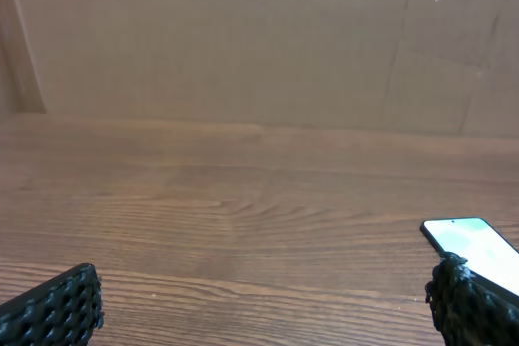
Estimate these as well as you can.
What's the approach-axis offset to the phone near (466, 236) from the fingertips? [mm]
208 mm forward.
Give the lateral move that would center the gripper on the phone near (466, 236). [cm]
About 22.6 cm to the right.
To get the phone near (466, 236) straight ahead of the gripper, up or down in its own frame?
It's down in the gripper's frame.
